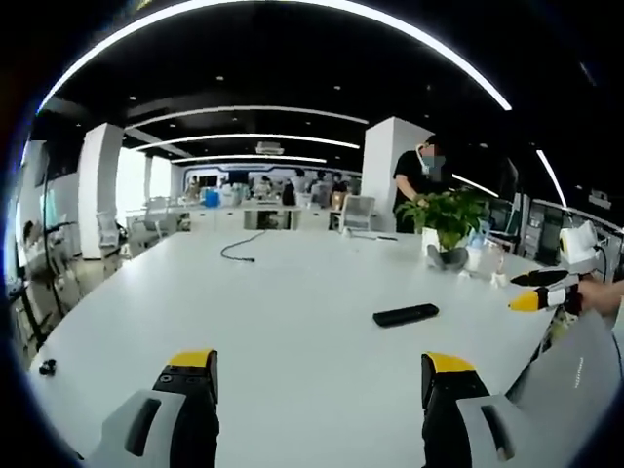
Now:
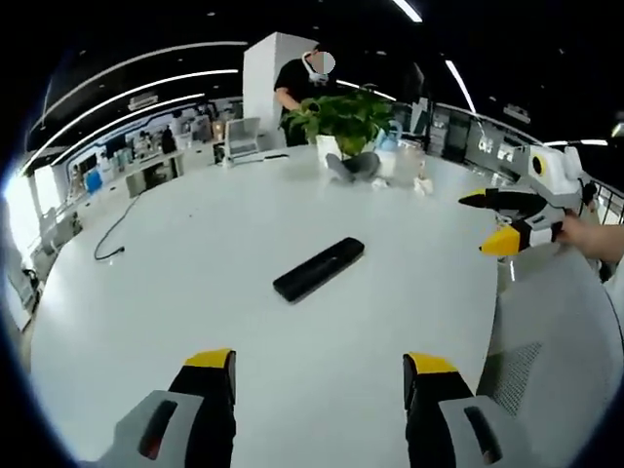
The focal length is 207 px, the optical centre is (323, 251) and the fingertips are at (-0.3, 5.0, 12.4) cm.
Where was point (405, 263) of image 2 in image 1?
[465, 327]
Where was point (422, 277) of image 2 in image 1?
[475, 337]
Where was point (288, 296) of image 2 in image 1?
[381, 324]
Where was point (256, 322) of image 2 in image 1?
[355, 332]
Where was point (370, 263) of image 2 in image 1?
[441, 321]
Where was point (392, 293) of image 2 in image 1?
[450, 341]
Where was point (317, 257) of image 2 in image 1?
[406, 309]
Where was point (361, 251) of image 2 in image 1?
[436, 312]
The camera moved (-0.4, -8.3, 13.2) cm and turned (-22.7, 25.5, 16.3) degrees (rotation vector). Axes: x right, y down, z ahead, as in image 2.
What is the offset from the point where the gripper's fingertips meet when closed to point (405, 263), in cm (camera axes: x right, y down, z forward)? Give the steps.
Same point in image 1: (465, 327)
Lens distortion: too large to triangulate
Depth ≈ 30.9 cm
Right of the camera ≈ 13.0 cm
Down from the camera ≈ 2.0 cm
From the fingertips = (right, down, depth) - fingertips = (13.0, 2.0, 30.9) - (-0.3, 5.0, 12.4) = (13.3, -3.0, 18.5) cm
Between the fingers? no
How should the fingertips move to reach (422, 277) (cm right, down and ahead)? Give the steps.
Same point in image 1: (475, 337)
Lens distortion: too large to triangulate
Depth ≈ 28.3 cm
Right of the camera ≈ 14.9 cm
Down from the camera ≈ 3.9 cm
From the fingertips = (right, down, depth) - fingertips = (14.9, 3.9, 28.3) - (-0.3, 5.0, 12.4) = (15.2, -1.1, 15.9) cm
Between the fingers? no
